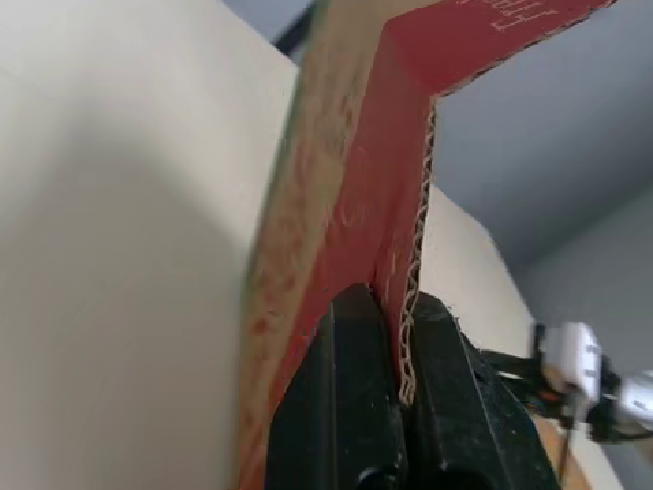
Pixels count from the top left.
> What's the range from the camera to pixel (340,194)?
I'd estimate 13.9 cm.
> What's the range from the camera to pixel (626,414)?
I'd estimate 41.8 cm.
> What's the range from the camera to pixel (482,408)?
I'd estimate 6.3 cm.
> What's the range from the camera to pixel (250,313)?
I'd estimate 29.6 cm.
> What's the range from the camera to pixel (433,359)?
I'd estimate 6.9 cm.
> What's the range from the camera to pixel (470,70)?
I'd estimate 9.0 cm.
